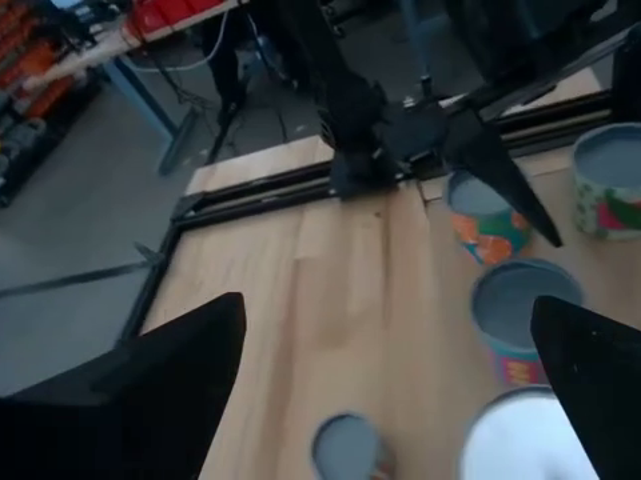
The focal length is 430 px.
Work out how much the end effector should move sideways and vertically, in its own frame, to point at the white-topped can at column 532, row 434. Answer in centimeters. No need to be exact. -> Right 6 cm / down 7 cm
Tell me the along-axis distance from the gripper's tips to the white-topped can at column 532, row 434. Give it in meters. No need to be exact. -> 0.04 m
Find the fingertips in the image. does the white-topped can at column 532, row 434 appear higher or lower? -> Lower
